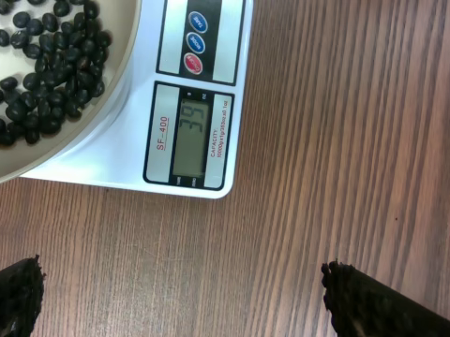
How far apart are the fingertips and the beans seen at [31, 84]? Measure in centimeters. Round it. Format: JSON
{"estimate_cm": 15}
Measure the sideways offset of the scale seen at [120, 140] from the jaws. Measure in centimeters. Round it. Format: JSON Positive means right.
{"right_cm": -5}
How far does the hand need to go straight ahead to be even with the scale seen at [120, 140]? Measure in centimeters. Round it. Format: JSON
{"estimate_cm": 11}
